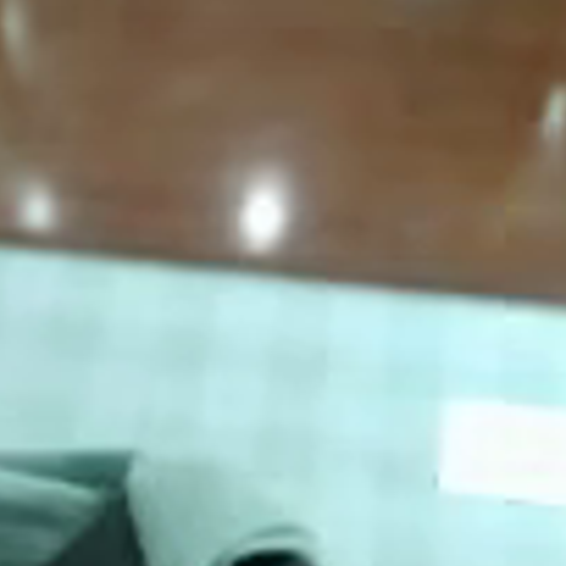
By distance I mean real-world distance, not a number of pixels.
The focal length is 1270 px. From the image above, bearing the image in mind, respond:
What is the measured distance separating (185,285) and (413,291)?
16.2cm

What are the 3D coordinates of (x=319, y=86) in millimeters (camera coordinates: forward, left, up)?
(1078, -30, 166)

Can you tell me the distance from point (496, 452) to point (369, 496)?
0.094 meters

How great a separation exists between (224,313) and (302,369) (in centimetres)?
7.1

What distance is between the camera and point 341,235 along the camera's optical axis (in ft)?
3.138

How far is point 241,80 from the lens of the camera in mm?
1076

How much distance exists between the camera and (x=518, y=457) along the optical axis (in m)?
0.833

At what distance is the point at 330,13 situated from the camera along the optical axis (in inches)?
45.32

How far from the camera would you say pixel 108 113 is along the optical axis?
1.036 meters

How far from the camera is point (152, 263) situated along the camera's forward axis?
0.921 metres

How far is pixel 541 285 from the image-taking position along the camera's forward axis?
0.937 meters

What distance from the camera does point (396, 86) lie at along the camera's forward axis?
108.5 centimetres

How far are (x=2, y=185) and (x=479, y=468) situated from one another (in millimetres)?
419

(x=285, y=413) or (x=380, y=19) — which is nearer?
(x=285, y=413)

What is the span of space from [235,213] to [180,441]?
21.9 centimetres

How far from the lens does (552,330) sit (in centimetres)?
90.7

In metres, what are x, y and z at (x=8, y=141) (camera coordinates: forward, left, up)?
(1.006, 0.220, 0.114)

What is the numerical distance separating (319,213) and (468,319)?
5.65 inches

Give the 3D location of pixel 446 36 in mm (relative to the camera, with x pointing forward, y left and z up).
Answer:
(1139, -143, 218)
